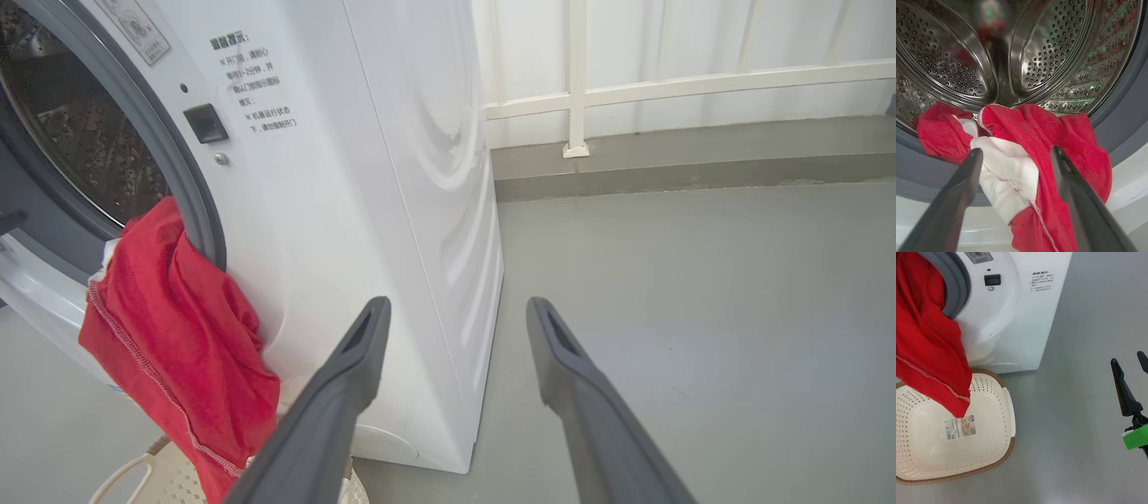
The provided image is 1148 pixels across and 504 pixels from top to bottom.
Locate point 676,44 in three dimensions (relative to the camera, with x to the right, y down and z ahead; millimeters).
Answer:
(529, -495, 770)

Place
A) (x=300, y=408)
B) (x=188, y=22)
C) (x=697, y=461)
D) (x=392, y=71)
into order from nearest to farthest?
(x=300, y=408)
(x=188, y=22)
(x=392, y=71)
(x=697, y=461)

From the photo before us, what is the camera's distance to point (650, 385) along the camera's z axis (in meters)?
0.480

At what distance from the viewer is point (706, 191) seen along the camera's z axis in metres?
0.836

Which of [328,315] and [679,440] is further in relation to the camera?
[679,440]

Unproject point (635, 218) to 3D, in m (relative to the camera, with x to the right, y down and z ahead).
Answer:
(0.442, -0.090, 0.807)

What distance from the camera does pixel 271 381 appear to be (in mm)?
334

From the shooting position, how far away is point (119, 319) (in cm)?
27.4

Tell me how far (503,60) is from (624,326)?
2.241ft

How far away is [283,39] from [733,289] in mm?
735

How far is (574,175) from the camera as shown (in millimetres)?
870

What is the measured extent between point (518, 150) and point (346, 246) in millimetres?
905

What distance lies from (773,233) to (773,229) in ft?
0.055

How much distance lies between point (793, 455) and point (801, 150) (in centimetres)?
75.4

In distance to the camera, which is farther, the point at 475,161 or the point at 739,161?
the point at 739,161

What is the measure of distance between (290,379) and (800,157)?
1.105 m

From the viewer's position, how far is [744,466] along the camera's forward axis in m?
0.377

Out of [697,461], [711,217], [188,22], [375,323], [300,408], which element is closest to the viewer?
[300,408]

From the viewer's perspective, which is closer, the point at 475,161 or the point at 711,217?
the point at 475,161

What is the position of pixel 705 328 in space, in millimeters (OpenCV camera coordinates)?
(408, 114, 537)

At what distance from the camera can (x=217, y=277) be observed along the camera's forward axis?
0.922 ft

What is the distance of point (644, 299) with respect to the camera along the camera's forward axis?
2.001ft

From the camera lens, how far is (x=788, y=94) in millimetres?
832
